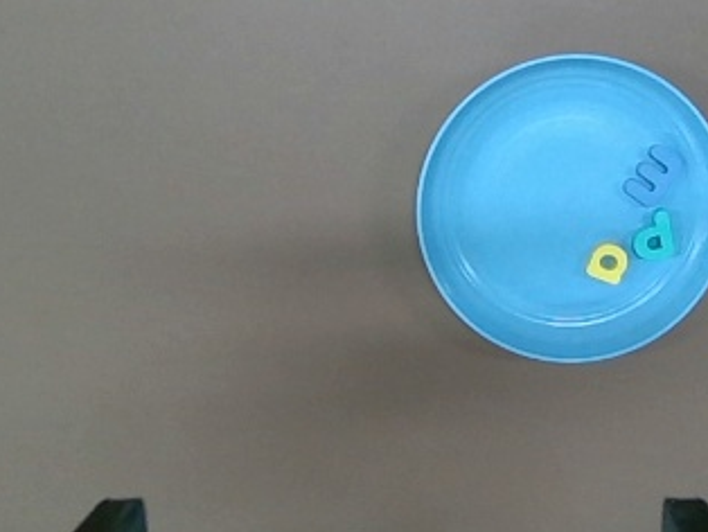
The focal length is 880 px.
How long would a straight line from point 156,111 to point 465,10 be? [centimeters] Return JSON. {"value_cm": 20.9}
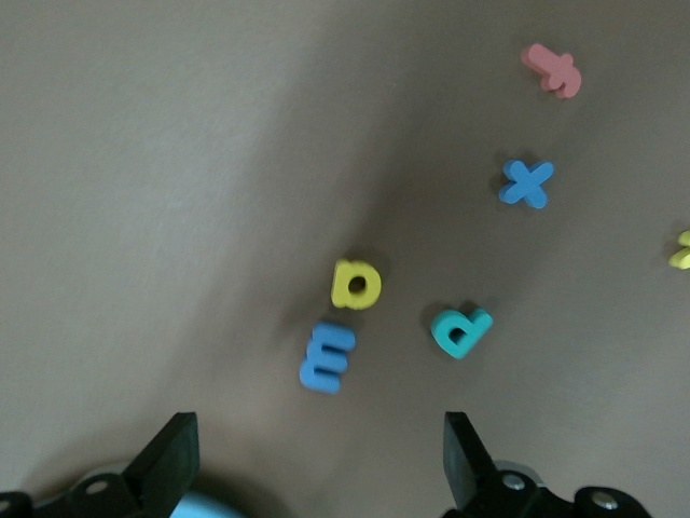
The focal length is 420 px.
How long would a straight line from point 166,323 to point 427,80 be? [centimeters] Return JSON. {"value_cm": 18.3}
